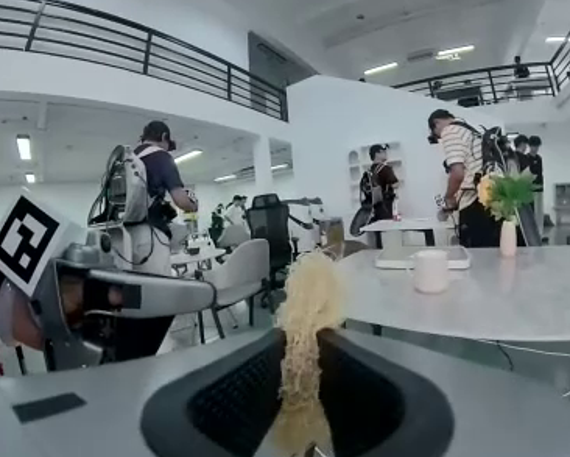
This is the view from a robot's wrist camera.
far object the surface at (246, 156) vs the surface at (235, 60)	The surface at (246, 156)
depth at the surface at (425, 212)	10.6 feet
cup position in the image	(433, 270)
